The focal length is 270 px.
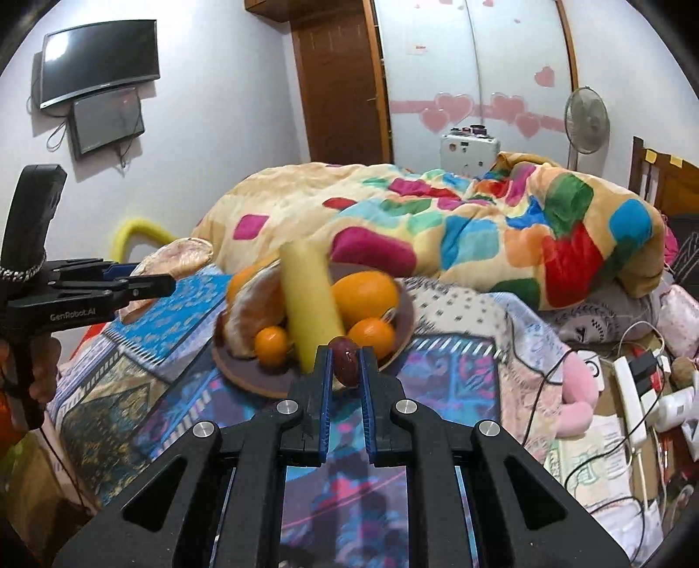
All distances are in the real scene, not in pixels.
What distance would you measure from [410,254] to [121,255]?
1299 mm

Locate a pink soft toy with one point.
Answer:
(577, 393)

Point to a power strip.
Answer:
[629, 393]

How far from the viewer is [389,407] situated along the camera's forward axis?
77 mm

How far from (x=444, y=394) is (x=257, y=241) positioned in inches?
20.52

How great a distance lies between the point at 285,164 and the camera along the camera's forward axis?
237.9cm

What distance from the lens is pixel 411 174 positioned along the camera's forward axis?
3.226 feet

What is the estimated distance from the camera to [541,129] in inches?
49.94

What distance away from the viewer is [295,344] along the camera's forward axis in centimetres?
18.8

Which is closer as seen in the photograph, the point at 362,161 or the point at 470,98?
the point at 470,98

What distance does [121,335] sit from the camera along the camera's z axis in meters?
0.291

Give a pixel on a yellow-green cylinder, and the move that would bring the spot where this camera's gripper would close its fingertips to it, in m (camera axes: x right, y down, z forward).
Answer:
[310, 302], offset (-0.022, -0.028, 0.057)

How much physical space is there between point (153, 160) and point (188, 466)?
1607mm

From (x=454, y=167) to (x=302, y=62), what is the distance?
6.489ft

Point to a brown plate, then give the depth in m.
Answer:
(245, 376), 0.202 m

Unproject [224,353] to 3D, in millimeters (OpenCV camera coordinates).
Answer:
(-105, 57, 223)

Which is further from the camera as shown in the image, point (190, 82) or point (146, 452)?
point (190, 82)

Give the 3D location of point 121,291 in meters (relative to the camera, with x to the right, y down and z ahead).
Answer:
(-0.142, 0.001, 0.132)

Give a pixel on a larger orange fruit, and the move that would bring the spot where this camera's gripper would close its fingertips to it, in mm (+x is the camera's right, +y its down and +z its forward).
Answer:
(365, 292), offset (18, -35, 93)

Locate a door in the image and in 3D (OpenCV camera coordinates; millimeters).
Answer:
(341, 83), at (-2, -1993, 2059)

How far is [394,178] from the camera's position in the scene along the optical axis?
906 mm

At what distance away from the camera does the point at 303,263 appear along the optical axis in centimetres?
19.3

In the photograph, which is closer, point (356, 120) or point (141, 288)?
point (141, 288)
